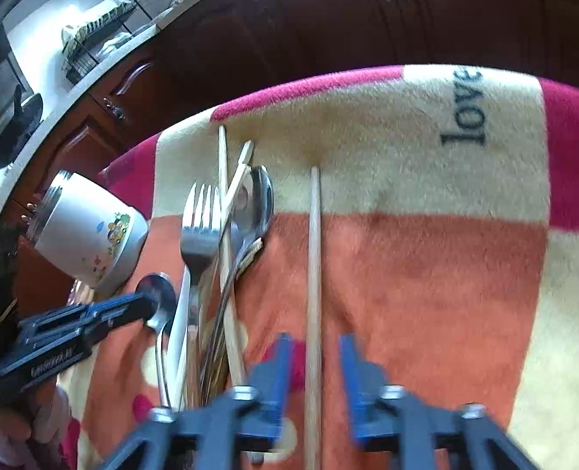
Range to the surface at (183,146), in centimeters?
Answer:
23.9
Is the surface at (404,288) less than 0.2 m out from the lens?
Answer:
yes
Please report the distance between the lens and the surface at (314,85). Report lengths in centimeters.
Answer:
16.1
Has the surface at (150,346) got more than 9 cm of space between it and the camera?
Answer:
yes
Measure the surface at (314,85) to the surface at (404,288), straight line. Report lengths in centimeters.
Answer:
14.0
